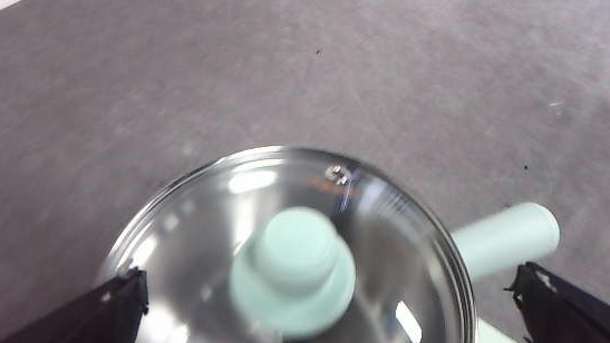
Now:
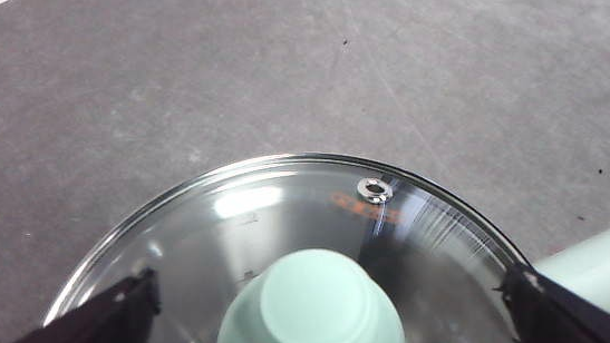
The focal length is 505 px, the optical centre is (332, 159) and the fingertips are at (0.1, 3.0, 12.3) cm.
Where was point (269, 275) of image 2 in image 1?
[269, 223]
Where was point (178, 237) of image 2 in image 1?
[193, 210]
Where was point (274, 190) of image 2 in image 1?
[265, 175]
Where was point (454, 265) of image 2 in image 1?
[396, 232]
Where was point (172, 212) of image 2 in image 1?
[187, 192]
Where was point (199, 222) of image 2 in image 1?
[208, 199]
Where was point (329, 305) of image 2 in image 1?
[308, 240]
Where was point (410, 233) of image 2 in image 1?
[364, 205]
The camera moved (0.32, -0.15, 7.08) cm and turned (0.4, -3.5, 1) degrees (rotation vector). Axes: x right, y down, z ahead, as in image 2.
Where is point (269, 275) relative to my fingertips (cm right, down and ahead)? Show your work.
In image 1: (269, 223)
Lens distortion: small
With the camera's turn undone = (269, 223) rotated by (-0.4, 3.5, -1) degrees = (301, 227)
Disparity in y = 227 - 275 = -48 px
Pixels from centre = 227 - 159 = 68 px
Depth = (focal length * move down - pixels from centre * move ahead) / disparity = (505 * (-0.15) - 68 * 7.08) / (-48) = (-75.75 - 481.44) / (-48) = -557.19 / (-48) = 11.6 cm
Right of the camera = (x - centre x) * depth / focal length = (269 - 332) * 11.6 / 505 = -1.4 cm
Down from the camera = (y - centre y) * depth / focal length = (275 - 159) * 11.6 / 505 = 2.7 cm
From the fingertips = (right, down, depth) - fingertips = (-1.4, 2.7, 11.6) - (0.1, 3.0, 12.3) = (-1.5, -0.3, -0.7) cm
Would the fingertips close on that exact spot? yes
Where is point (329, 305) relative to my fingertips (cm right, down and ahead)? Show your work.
In image 1: (308, 240)
Lens distortion: small
With the camera's turn undone = (308, 240) rotated by (-0.4, 3.5, -1) degrees = (340, 244)
Disparity in y = 244 - 305 = -61 px
Pixels from centre = 244 - 159 = 85 px
Depth = (focal length * move down - pixels from centre * move ahead) / disparity = (505 * (-0.15) - 85 * 7.08) / (-61) = (-75.75 - 601.8) / (-61) = -677.55 / (-61) = 11.1 cm
Right of the camera = (x - centre x) * depth / focal length = (329 - 332) * 11.1 / 505 = -0.1 cm
Down from the camera = (y - centre y) * depth / focal length = (305 - 159) * 11.1 / 505 = 3.2 cm
From the fingertips = (right, down, depth) - fingertips = (-0.1, 3.2, 11.1) - (0.1, 3.0, 12.3) = (-0.2, 0.2, -1.2) cm
Would the fingertips close on that exact spot? yes
